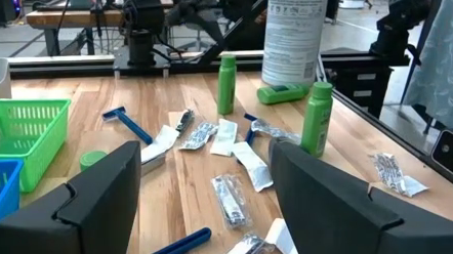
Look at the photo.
The forward distance from the fingertips along the approach axis to the small green bottle at (319,103) is 281 millimeters.
Laterally, the small green bottle at (319,103) lies away from the gripper tips by 157 millimeters right.
